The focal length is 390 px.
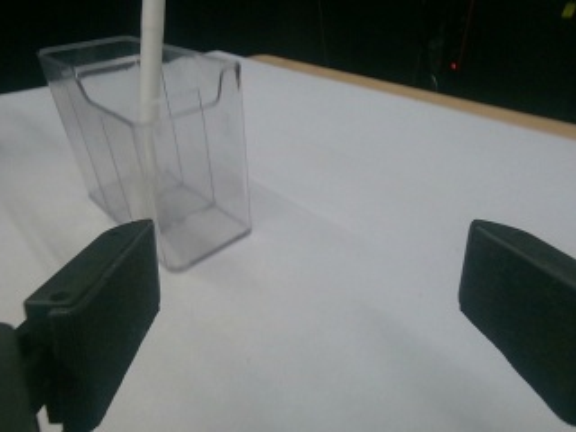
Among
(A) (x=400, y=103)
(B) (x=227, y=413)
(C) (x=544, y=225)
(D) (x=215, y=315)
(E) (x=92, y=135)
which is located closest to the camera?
(B) (x=227, y=413)

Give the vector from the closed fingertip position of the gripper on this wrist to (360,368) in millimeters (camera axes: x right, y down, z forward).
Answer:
(28, 58, 54)

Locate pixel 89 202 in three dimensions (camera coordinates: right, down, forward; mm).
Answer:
(-145, -10, 277)

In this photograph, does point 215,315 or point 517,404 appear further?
point 215,315

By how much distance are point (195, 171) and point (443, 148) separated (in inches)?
9.47

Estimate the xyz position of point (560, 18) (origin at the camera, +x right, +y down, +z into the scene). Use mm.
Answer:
(967, -701, 1438)

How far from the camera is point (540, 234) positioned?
24.4 cm

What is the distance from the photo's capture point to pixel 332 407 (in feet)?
0.500

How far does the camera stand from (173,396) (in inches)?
6.11

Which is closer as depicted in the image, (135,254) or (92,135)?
(135,254)

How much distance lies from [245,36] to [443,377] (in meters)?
1.309

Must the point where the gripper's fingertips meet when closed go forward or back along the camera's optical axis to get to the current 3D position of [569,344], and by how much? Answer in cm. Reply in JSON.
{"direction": "back", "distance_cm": 4.3}

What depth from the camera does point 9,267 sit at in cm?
21.9

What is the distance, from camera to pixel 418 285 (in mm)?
209

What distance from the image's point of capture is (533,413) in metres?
0.152

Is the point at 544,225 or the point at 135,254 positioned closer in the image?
the point at 135,254

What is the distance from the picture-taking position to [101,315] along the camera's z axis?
0.211 ft

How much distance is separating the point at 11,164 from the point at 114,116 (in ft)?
0.731

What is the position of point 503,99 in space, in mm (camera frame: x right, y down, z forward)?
(926, -502, 1735)

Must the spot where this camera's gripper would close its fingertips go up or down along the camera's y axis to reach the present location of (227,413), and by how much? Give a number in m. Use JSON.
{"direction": "down", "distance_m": 0.070}

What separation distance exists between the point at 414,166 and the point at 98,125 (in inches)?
9.23

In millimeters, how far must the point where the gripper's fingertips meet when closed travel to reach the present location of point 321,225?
141

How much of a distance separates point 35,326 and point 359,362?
13.9 centimetres

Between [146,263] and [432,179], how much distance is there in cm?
26.4

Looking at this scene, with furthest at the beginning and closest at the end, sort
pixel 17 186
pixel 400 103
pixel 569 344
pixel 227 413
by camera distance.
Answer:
pixel 400 103
pixel 17 186
pixel 227 413
pixel 569 344

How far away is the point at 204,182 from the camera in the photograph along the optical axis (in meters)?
0.203

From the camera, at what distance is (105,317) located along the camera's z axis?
0.066m
